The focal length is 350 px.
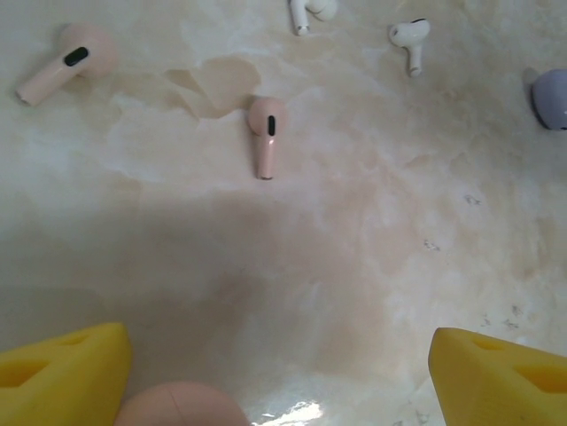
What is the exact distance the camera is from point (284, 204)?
142 mm

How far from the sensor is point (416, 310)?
0.167 m

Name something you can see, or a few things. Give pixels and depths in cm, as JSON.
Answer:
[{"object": "rounded pink charging case", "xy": [182, 406], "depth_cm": 10.4}]

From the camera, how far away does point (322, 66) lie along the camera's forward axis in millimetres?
169

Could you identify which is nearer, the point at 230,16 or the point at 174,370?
the point at 174,370

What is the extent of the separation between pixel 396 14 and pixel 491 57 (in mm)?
102

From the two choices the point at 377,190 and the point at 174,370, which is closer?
the point at 174,370

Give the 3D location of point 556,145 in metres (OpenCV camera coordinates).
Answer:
(0.230, -0.058, 0.284)

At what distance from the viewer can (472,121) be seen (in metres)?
0.227

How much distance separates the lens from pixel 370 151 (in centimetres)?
17.4

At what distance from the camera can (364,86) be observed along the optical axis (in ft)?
0.595

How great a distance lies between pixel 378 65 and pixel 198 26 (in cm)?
10.2

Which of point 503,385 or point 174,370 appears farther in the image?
point 174,370

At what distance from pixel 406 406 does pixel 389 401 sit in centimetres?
1.0

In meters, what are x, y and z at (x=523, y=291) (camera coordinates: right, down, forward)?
(0.153, 0.047, 0.214)

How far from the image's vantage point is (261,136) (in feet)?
0.442

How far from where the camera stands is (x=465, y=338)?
0.079 meters

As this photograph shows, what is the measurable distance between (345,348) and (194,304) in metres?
0.066
